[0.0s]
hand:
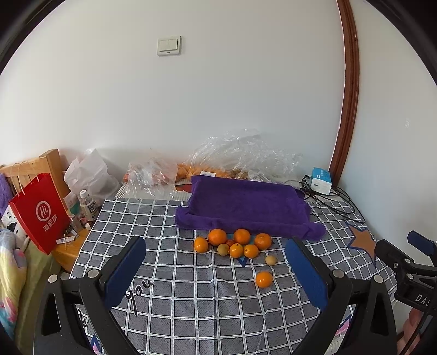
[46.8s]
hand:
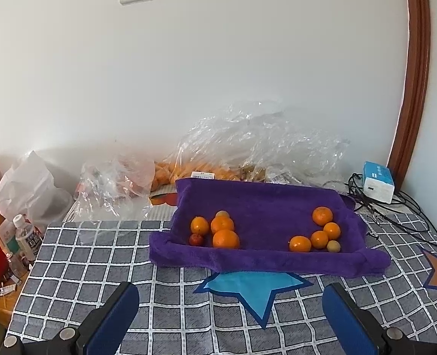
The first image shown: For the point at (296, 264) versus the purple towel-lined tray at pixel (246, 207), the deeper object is the purple towel-lined tray at pixel (246, 207).
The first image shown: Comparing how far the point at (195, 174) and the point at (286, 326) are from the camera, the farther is the point at (195, 174).
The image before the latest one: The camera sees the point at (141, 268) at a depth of 30.1 cm.
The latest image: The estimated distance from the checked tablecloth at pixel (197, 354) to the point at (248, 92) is 55.6 cm.
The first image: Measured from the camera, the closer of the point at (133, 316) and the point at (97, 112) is the point at (133, 316).
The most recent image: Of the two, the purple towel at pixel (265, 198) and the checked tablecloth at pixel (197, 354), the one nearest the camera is the checked tablecloth.
